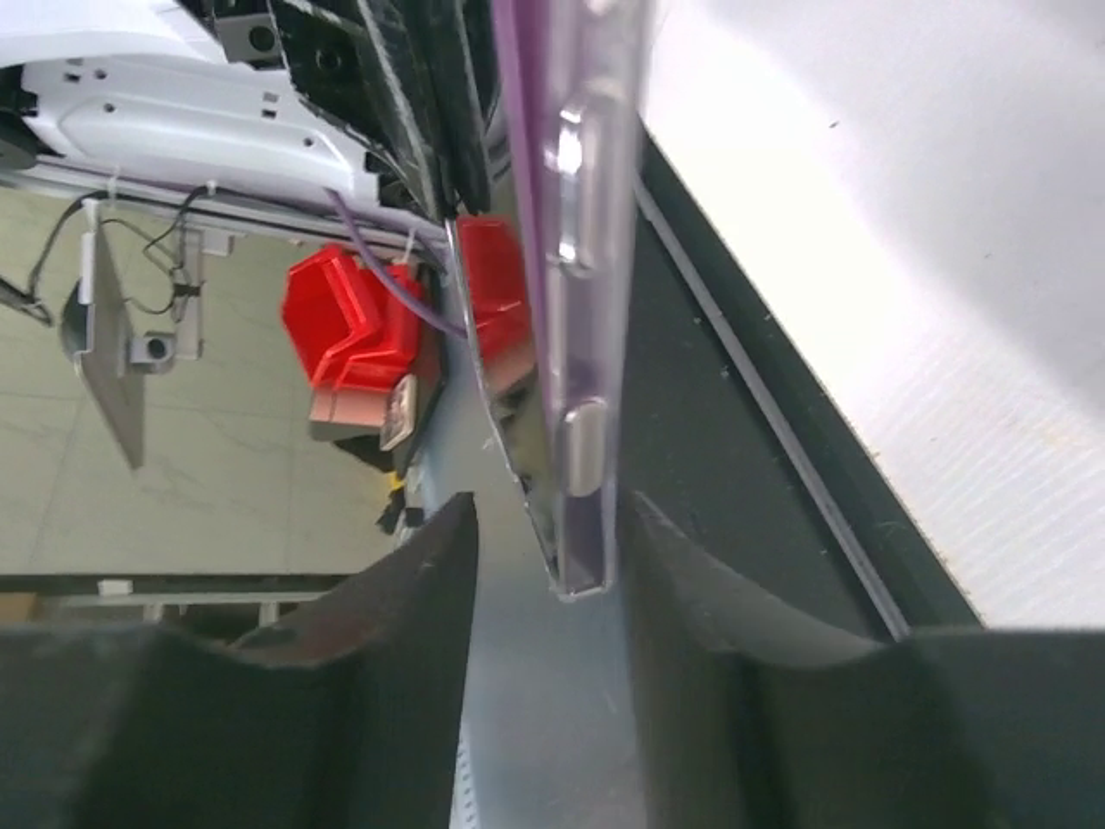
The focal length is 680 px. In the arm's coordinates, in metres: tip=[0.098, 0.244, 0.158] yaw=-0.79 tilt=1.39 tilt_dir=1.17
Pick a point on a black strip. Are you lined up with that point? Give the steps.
Black strip: at (926, 594)
Going straight down, the gripper lands at: (982, 530)
Offset right in the picture: about -0.023 m
Offset up in the picture: about -0.019 m
Picture right, in the arm's axes = (cos(yaw), sin(yaw)) = (cos(-0.79), sin(-0.79)) = (0.704, -0.710)
Picture up, in the arm's axes = (-sin(yaw), cos(yaw)) = (0.710, 0.704)
Move = offset right * picture right + offset up * picture up = -0.023 * (0.704, -0.710) + (-0.019) * (0.710, 0.704) = (-0.030, 0.003) m
Goal = tip + move = (0.098, 0.244) + (-0.030, 0.003) = (0.068, 0.247) m
Distance to move = sqrt((-0.030)^2 + 0.003^2) = 0.030 m
Lined up (within 0.02 m)? 0.030 >= 0.02, so no
